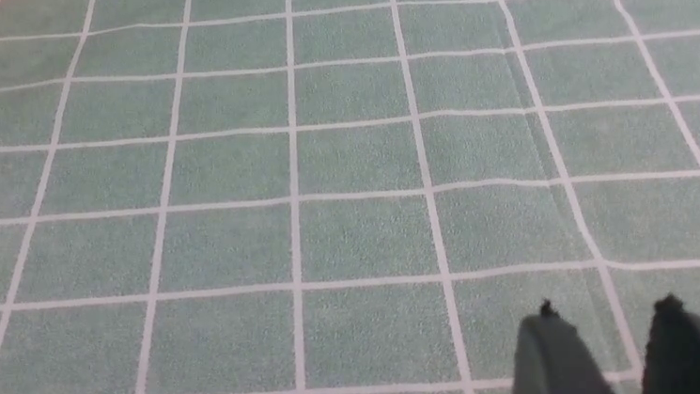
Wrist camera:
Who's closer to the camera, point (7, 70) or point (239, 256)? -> point (239, 256)
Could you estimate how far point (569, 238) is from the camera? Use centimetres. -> 30 centimetres
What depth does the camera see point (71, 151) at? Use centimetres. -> 34 centimetres
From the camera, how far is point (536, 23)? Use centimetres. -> 39 centimetres
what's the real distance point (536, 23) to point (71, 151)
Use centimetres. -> 21 centimetres
